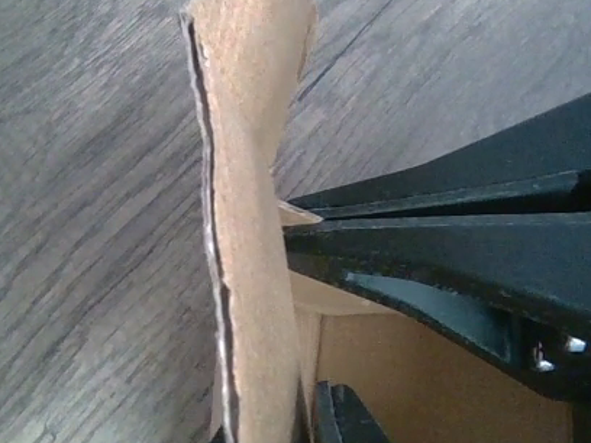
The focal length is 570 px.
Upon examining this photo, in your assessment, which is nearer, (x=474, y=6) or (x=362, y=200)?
(x=362, y=200)

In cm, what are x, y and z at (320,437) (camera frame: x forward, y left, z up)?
(7.6, -0.3, -2.9)

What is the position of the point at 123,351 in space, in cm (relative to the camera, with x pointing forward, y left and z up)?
(23.3, 7.0, -5.3)

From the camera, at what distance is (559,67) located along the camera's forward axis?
0.993ft

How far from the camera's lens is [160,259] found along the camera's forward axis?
24.3 centimetres

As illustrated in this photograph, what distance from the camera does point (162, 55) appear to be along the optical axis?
258 mm

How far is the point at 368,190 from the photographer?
123mm

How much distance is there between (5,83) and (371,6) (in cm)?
17.6

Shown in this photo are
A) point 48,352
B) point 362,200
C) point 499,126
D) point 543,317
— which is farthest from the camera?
point 499,126

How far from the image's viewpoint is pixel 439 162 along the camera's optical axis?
0.388 ft

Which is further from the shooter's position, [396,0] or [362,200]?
[396,0]

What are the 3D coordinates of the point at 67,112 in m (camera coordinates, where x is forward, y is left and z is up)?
(0.245, 0.099, 0.048)

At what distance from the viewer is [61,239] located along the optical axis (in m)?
0.236

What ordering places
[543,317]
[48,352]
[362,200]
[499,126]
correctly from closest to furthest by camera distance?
[543,317], [362,200], [48,352], [499,126]

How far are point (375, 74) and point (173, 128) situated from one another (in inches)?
4.04

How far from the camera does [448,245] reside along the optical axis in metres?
0.108

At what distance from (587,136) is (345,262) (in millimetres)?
53

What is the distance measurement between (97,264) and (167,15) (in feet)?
0.391

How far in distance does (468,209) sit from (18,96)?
20.6 centimetres

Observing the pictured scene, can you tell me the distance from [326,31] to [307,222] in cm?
17.8

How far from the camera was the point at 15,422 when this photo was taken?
22.1 centimetres

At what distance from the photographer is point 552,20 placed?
0.307 meters

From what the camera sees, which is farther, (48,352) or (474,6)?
(474,6)
